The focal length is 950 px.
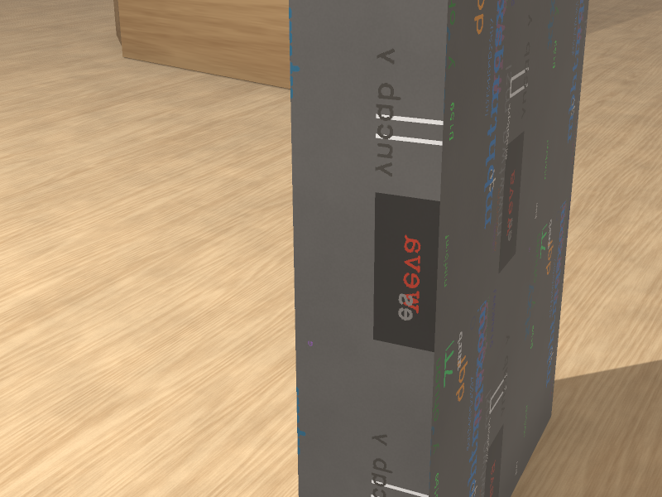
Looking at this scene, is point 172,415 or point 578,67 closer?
point 578,67

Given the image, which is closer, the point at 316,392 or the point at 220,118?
the point at 316,392

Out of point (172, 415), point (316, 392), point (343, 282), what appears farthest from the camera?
point (172, 415)

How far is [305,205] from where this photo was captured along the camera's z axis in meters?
0.321

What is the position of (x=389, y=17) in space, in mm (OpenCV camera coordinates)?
(18, -70, 286)

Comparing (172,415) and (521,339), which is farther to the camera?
(172,415)

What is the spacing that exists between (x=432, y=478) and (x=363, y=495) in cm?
2.9

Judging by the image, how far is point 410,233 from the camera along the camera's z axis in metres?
0.307

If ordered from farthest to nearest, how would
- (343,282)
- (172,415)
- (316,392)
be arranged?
(172,415)
(316,392)
(343,282)

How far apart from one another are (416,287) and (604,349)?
349 mm

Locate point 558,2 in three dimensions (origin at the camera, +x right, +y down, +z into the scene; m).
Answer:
(0.097, -0.104, 0.403)

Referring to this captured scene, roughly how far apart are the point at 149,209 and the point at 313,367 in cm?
58.0

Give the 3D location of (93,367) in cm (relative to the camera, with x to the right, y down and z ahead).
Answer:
(-15.1, 7.6, 60.3)

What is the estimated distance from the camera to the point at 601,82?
1452mm

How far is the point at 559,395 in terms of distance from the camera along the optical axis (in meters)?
0.567

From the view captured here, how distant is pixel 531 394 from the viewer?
48.1cm

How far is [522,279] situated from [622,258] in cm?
38.4

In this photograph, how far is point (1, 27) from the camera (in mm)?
2036

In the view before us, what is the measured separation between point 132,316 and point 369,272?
388 millimetres

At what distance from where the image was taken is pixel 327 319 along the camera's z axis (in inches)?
13.09

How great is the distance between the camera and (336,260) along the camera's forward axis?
1.059 feet

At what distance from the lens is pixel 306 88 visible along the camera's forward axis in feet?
1.004

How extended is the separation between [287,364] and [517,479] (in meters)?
0.180
